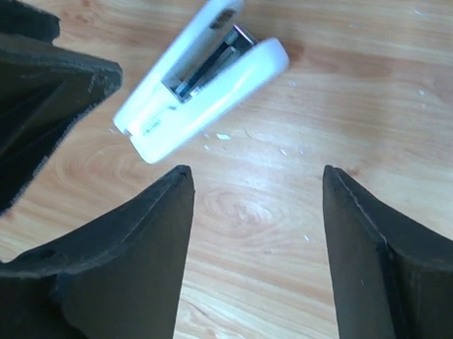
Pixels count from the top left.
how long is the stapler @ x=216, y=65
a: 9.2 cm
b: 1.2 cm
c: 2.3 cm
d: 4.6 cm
a
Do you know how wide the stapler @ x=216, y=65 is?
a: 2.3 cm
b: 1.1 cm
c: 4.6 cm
c
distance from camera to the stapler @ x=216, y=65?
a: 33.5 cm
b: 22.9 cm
b
